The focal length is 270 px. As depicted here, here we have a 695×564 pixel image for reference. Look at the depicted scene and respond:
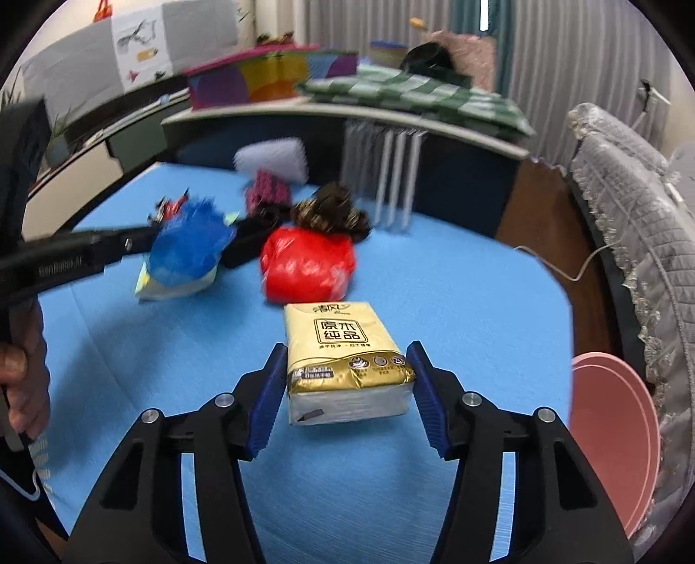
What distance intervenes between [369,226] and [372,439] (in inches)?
6.76

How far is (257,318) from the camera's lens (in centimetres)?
18.7

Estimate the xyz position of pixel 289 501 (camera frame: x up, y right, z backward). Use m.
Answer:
(-0.116, -0.031, -0.105)

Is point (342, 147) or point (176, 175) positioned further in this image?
point (176, 175)

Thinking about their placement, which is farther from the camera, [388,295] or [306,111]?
[306,111]

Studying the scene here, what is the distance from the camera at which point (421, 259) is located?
8.88 inches

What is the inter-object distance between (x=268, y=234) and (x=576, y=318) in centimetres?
78.0

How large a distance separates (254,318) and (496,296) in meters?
0.192

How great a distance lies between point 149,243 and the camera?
137 millimetres

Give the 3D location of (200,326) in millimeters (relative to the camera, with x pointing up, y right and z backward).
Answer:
(-32, -112, -180)

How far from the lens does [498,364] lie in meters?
0.158

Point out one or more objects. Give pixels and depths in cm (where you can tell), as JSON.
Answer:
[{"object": "pink basin", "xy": [617, 438]}, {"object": "blue bag", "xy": [191, 247], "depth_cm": 13.0}, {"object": "yellow tissue pack", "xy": [343, 354], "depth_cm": 11.0}]

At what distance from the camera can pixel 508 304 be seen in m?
0.191

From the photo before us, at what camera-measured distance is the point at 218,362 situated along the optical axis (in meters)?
0.162

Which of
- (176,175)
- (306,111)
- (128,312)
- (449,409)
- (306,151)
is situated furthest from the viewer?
(176,175)

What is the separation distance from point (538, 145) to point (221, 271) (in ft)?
7.026

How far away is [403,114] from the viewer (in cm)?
21.6

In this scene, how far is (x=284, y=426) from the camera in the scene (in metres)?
0.135
